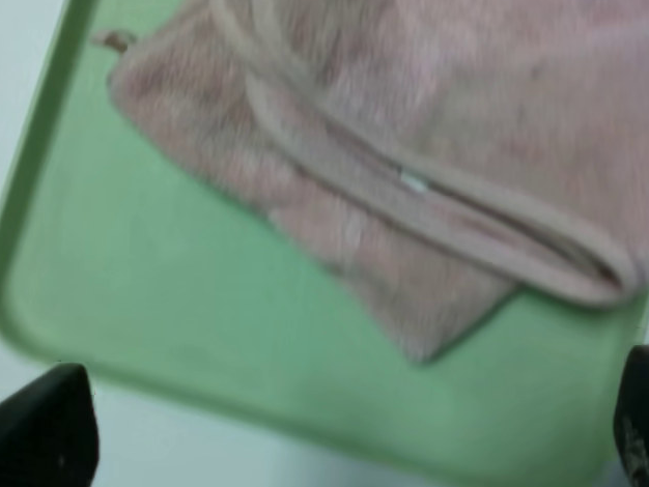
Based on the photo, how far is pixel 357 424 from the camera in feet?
0.85

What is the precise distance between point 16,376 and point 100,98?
0.402 feet

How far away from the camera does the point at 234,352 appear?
0.867 ft

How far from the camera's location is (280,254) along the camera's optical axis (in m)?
0.27

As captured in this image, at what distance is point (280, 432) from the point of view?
0.857 feet

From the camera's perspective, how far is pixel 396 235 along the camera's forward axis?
25.3cm

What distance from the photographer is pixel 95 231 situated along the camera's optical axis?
0.27m

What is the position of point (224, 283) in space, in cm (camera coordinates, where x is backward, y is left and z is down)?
(-26.6, 4.2, 1.7)

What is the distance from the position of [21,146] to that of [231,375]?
0.13m

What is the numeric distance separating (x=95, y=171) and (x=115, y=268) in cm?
4.3

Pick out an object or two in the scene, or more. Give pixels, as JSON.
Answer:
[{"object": "small white tag", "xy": [413, 182]}, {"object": "towel", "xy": [410, 151]}]

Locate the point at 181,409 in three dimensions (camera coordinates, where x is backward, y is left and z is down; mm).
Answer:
(-264, 59, 69)

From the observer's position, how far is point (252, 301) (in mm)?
265

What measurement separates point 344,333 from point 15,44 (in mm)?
190

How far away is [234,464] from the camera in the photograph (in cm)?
26.2
